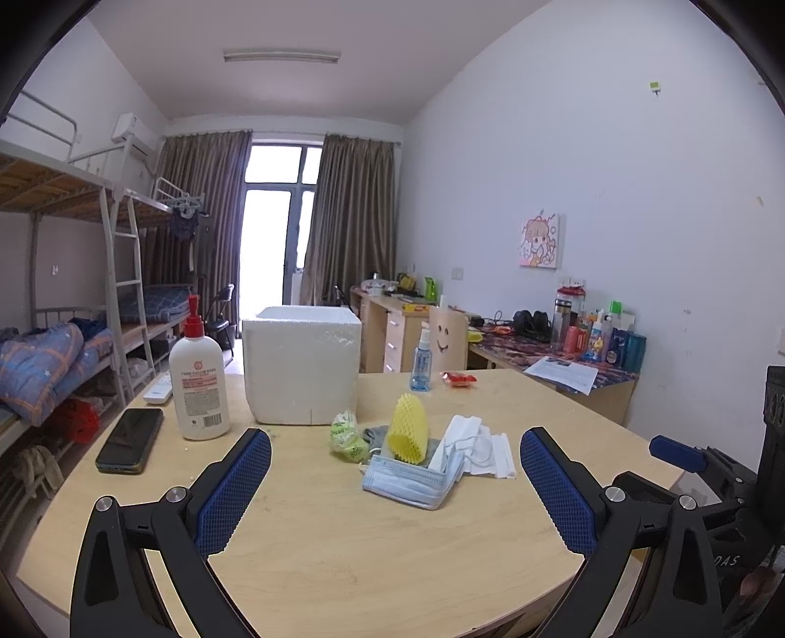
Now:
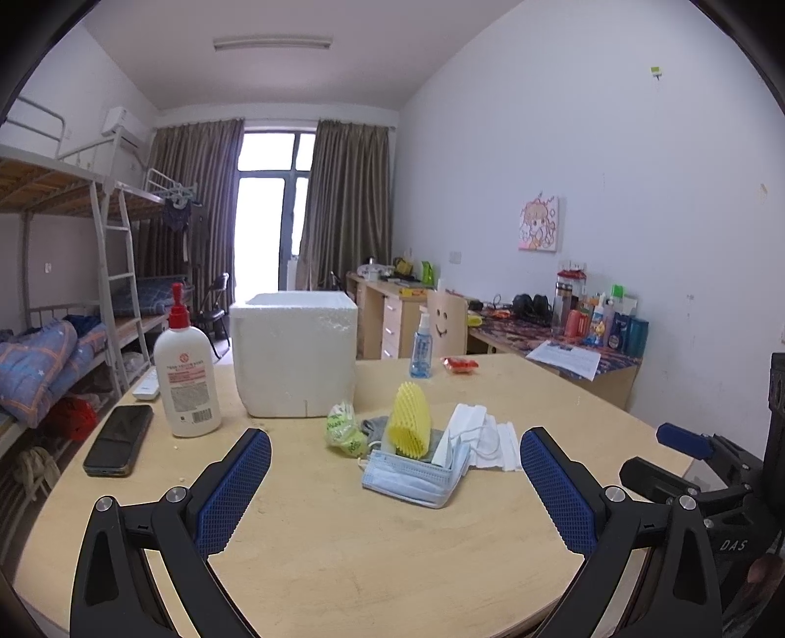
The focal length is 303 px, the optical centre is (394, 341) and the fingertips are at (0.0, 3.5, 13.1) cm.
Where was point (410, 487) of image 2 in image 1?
[407, 489]
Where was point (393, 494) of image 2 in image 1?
[390, 496]
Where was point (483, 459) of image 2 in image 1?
[476, 466]
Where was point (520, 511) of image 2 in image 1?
[510, 514]
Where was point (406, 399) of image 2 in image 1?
[405, 410]
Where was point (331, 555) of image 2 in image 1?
[331, 549]
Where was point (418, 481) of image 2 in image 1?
[415, 484]
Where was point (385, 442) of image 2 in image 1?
[385, 449]
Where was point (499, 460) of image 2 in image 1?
[491, 468]
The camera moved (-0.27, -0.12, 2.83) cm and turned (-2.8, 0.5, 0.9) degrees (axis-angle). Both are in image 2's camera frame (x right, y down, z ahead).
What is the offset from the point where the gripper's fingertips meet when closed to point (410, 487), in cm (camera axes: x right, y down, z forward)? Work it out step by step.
Match in image 1: (407, 489)
Lens distortion: too large to triangulate
Depth ≈ 27.5 cm
Right of the camera ≈ 1.6 cm
Down from the camera ≈ 14.4 cm
Offset = (right, down, depth) - fingertips = (1.6, 14.4, 27.5) - (0.0, 3.5, 13.1) = (1.6, 10.9, 14.4) cm
Between the fingers? no
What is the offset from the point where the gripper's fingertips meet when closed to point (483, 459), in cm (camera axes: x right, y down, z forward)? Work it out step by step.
Match in image 1: (476, 466)
Lens distortion: too large to triangulate
Depth ≈ 34.0 cm
Right of the camera ≈ 10.8 cm
Down from the camera ≈ 14.4 cm
Offset = (right, down, depth) - fingertips = (10.8, 14.4, 34.0) - (0.0, 3.5, 13.1) = (10.8, 10.9, 20.9) cm
Between the fingers? no
